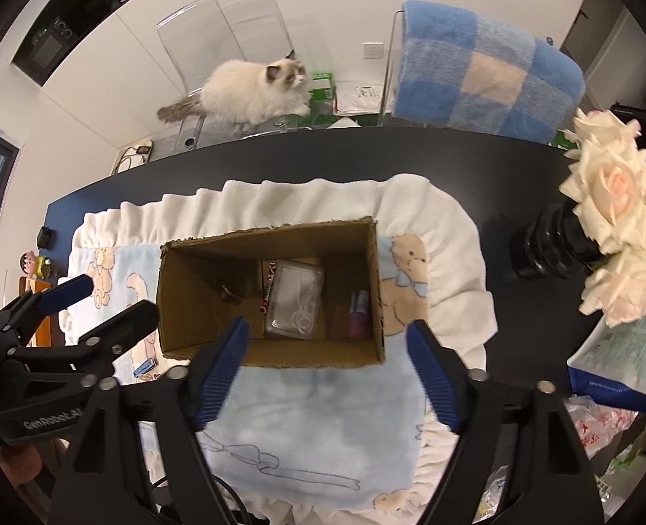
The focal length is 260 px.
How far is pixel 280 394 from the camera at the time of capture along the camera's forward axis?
0.998ft

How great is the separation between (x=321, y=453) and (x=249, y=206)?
14.15 inches

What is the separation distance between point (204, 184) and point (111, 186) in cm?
30.6

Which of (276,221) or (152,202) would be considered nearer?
(276,221)

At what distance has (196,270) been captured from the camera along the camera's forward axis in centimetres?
26.5

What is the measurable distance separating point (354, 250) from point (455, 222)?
143mm

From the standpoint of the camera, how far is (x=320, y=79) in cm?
93.6

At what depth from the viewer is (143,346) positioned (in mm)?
349

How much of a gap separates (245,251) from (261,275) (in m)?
0.072

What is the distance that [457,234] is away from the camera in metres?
0.300

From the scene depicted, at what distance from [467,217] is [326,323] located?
0.749ft

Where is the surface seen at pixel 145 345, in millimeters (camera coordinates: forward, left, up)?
(348, 300, -144)

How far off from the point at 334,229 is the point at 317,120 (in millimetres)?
1091

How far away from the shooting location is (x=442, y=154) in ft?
1.082

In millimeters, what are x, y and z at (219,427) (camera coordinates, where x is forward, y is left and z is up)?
(308, 154, -247)

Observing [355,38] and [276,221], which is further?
[355,38]

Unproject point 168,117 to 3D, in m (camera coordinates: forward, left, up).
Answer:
(0.782, 0.624, 0.572)

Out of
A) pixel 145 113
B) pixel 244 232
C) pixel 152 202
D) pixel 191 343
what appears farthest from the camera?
pixel 145 113

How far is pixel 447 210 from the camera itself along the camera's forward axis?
0.307 m

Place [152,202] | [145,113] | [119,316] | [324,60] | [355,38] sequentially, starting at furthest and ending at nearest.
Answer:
[145,113]
[324,60]
[355,38]
[152,202]
[119,316]

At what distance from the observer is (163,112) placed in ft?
2.518

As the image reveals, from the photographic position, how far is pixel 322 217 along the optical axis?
0.332 metres

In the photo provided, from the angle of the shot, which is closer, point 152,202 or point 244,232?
point 244,232
